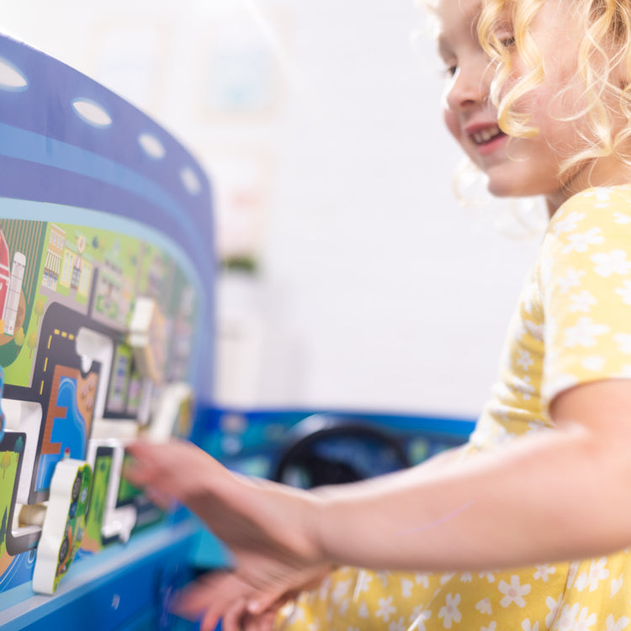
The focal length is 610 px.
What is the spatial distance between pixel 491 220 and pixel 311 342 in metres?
0.50

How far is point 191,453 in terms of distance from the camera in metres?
0.29

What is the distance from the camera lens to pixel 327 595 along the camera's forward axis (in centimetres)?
50

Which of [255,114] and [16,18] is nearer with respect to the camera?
[16,18]

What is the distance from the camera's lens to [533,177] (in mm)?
435

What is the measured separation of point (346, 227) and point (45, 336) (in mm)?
1134

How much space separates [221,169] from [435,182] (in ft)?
2.05

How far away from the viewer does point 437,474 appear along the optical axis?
261 millimetres

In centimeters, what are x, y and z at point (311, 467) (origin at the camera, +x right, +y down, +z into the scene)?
(-1, 21, 84)

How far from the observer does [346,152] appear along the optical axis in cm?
153

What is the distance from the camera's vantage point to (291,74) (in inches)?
65.1

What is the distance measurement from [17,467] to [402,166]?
4.12ft

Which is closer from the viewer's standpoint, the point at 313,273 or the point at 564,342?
the point at 564,342

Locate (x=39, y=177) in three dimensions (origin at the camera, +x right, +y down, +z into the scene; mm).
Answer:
(-180, -89, 395)

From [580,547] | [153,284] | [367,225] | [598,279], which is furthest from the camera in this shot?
[367,225]

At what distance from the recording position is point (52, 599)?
408mm

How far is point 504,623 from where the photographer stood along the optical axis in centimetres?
37

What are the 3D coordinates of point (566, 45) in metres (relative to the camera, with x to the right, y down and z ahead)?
(0.16, -0.18, 0.40)

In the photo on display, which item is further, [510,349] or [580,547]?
[510,349]

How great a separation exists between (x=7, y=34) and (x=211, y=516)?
320 mm

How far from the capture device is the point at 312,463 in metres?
0.84

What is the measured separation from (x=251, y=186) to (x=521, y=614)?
1424 mm

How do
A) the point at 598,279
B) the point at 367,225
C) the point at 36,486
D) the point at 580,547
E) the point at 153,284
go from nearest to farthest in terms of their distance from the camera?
the point at 580,547, the point at 598,279, the point at 36,486, the point at 153,284, the point at 367,225
